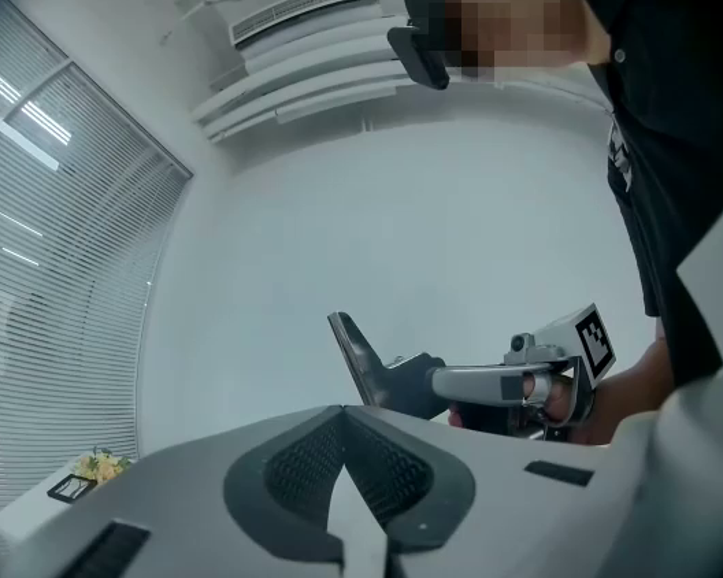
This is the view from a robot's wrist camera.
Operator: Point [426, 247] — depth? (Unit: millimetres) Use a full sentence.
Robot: The photo places point [426, 247] at a depth of 800 millimetres.
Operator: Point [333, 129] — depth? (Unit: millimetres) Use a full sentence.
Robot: The photo places point [333, 129] at a depth of 1238 millimetres.
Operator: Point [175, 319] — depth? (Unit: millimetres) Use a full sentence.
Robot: The photo places point [175, 319] at a depth of 868 millimetres.
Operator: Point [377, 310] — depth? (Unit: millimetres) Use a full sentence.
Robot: The photo places point [377, 310] at a depth of 760 millimetres.
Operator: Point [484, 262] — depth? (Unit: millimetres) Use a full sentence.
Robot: The photo places point [484, 262] at a depth of 735 millimetres.
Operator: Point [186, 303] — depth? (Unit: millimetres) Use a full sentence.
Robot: The photo places point [186, 303] at a depth of 951 millimetres.
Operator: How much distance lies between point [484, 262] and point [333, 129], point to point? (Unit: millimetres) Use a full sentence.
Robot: From point [484, 262] to point [333, 129] it is 1295 millimetres.
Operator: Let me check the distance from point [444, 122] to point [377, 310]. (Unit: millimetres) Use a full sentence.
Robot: The Euclidean distance from point [444, 122] to point [377, 310] measures 1247 millimetres.
